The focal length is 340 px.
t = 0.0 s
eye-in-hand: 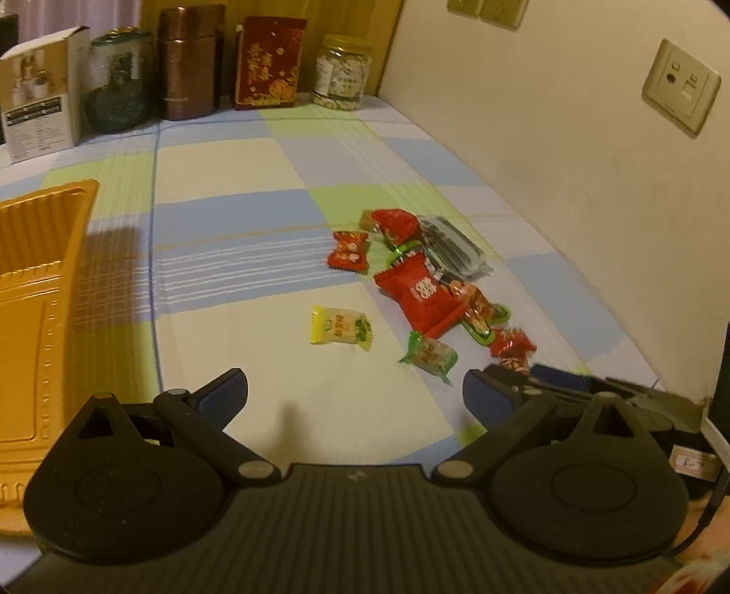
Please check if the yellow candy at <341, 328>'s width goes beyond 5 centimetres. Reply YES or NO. NO
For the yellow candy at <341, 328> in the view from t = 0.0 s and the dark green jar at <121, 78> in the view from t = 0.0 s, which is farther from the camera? the dark green jar
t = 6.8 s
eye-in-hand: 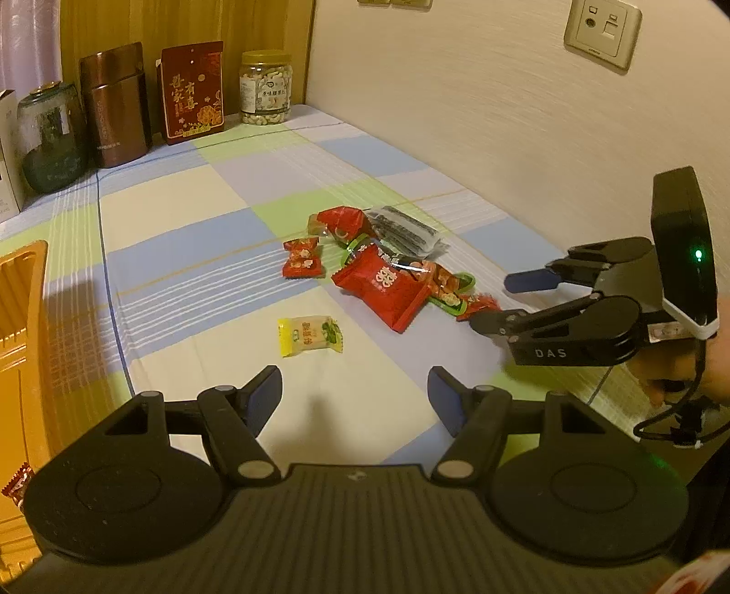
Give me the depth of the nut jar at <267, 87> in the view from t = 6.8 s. 51.2 centimetres
